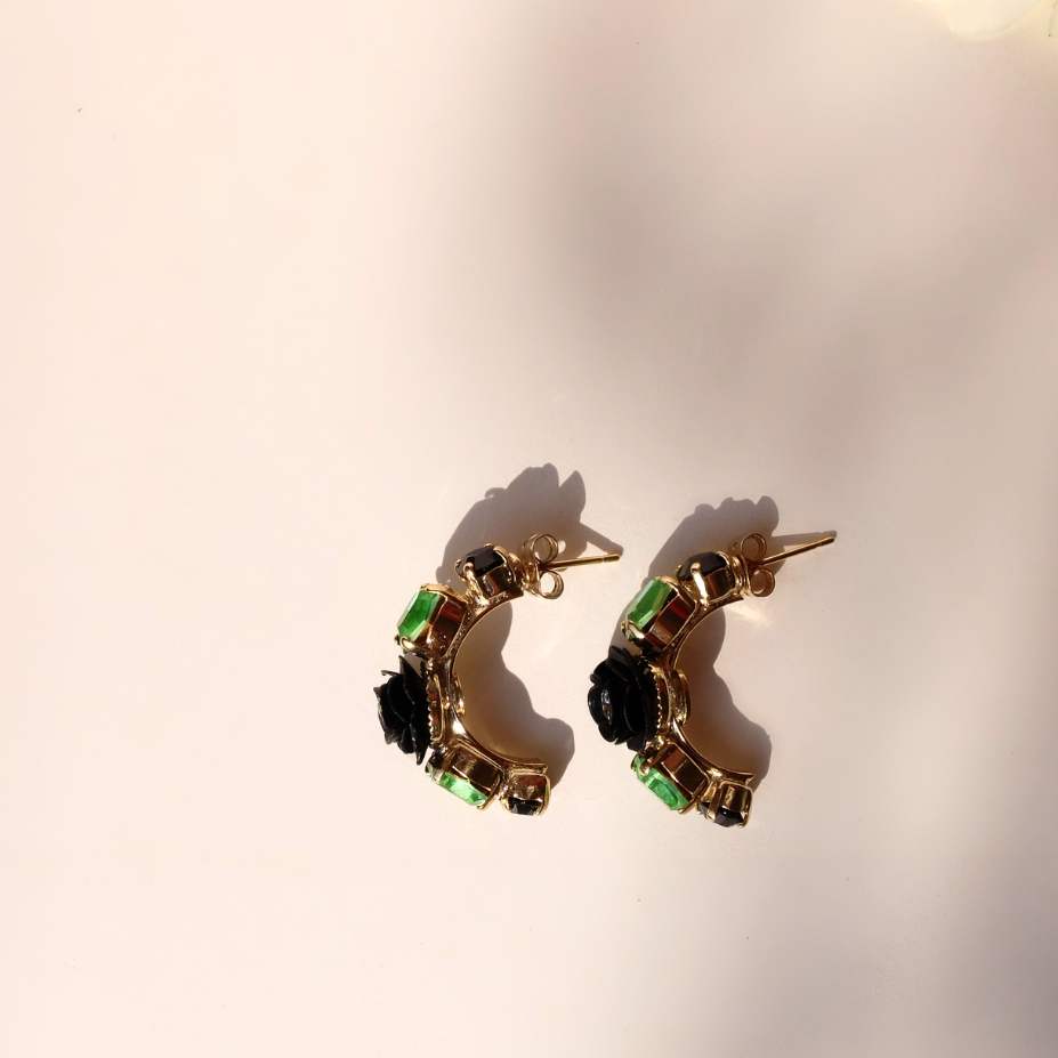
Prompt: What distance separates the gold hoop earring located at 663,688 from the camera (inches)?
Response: around 5.8 inches

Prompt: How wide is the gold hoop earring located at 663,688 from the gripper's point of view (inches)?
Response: around 0.7 inches

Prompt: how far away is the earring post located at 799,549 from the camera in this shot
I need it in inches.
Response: around 5.8 inches

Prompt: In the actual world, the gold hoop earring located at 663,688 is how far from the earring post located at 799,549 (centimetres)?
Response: around 1.8 centimetres

